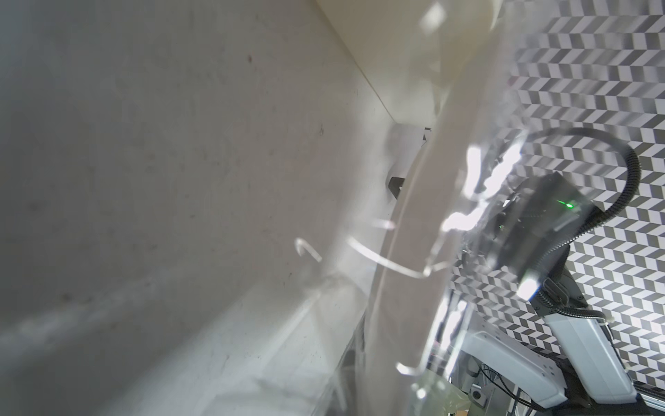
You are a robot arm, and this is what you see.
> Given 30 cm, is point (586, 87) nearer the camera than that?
No
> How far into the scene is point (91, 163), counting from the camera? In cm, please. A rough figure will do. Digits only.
5
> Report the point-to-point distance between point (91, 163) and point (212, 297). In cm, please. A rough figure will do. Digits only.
6
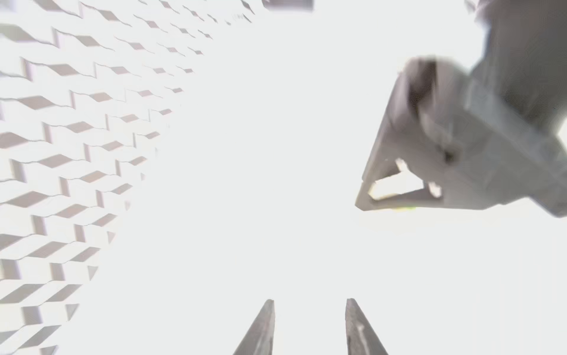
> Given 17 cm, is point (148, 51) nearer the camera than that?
No
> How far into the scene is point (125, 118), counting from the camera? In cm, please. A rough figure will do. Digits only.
36
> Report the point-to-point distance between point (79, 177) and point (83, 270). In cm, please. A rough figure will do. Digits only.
14
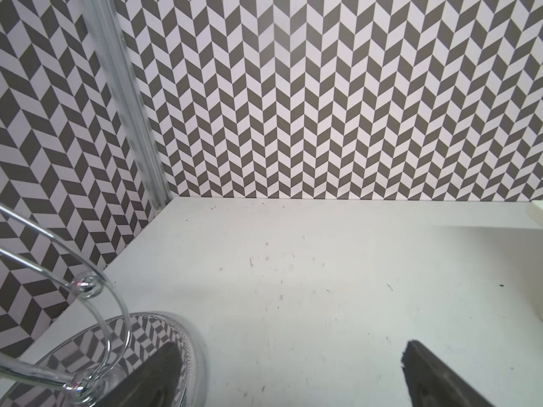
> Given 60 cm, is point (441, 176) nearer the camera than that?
Yes
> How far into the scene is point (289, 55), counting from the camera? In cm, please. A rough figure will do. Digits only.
40
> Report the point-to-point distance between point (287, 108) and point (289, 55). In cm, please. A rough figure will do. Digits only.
8
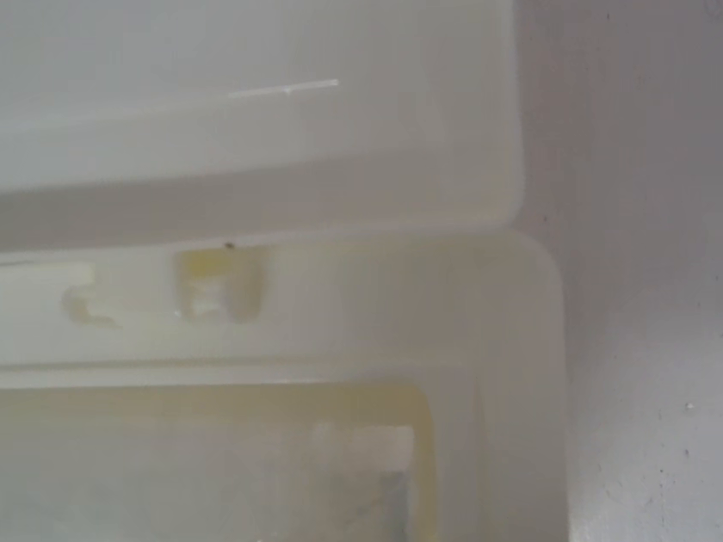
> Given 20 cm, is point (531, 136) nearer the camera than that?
Yes
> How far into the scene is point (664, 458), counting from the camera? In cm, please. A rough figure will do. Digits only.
15
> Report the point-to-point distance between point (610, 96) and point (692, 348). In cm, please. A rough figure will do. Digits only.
7
